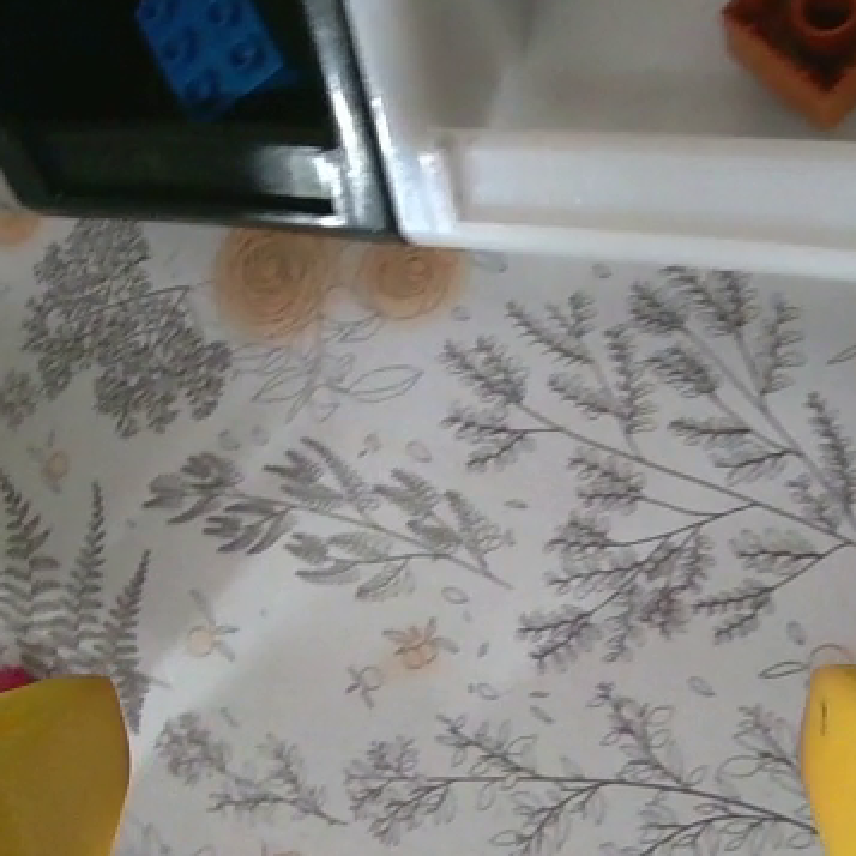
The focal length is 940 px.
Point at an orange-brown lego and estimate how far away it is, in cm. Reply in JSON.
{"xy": [838, 13], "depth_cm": 20.1}
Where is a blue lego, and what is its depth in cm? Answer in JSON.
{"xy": [202, 27], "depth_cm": 25.9}
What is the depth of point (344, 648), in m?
0.239
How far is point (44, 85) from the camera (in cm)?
25.3
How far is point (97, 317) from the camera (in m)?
0.287
